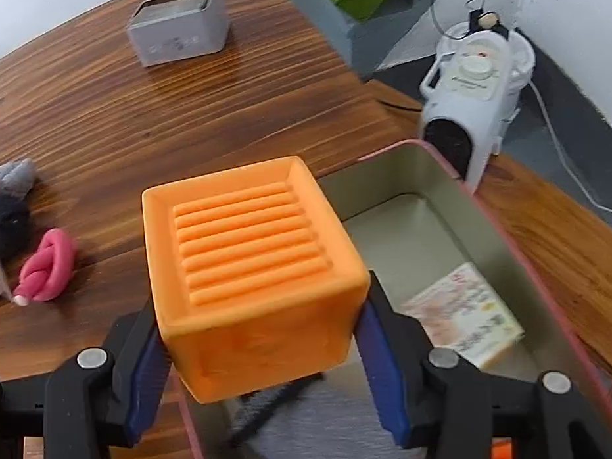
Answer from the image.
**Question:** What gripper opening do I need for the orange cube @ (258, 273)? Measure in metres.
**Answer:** 0.053

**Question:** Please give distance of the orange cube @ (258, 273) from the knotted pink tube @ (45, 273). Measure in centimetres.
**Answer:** 26.4

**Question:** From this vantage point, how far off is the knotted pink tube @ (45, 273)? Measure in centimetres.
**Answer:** 28.8

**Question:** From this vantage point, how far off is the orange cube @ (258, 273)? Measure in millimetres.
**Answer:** 100

